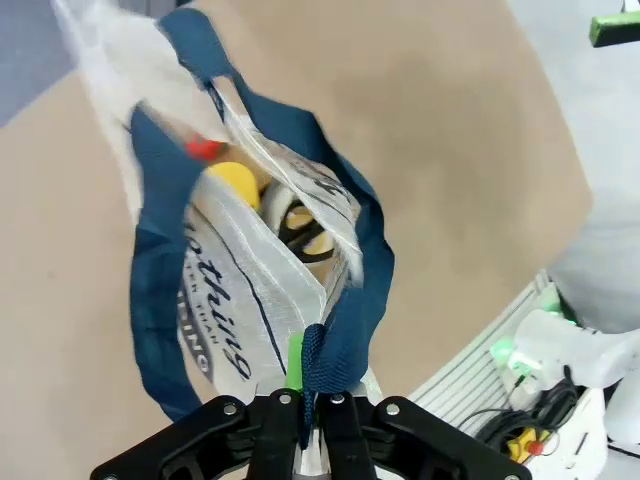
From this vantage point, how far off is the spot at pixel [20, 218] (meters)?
0.26
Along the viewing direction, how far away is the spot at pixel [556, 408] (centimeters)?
68
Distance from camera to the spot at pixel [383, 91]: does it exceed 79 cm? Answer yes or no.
No
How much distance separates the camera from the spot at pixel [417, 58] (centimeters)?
37
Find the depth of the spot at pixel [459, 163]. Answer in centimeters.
40
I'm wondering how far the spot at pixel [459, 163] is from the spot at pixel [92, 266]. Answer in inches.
16
